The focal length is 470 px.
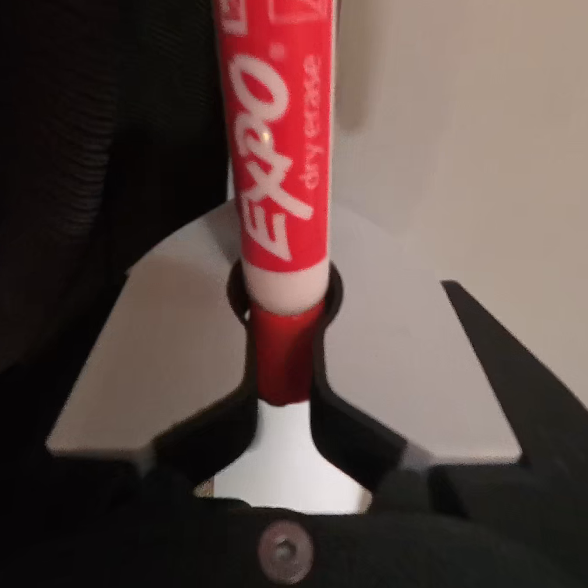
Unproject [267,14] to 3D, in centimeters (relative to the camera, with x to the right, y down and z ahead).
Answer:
(-0.4, -3.6, 5.5)

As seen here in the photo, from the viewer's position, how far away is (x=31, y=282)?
0.205m

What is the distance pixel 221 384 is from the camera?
3.00 inches

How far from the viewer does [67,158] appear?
0.170 m

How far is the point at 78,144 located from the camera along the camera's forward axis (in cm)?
16.8

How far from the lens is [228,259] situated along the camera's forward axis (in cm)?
10.1

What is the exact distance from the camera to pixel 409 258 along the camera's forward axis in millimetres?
104

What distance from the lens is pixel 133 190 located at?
190 mm

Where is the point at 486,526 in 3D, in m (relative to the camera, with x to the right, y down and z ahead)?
(0.023, 0.027, 0.062)

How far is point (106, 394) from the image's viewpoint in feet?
0.243

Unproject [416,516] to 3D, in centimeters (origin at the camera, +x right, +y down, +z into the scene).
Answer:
(1.5, 2.6, 6.2)

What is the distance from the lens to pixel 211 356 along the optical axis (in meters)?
0.080
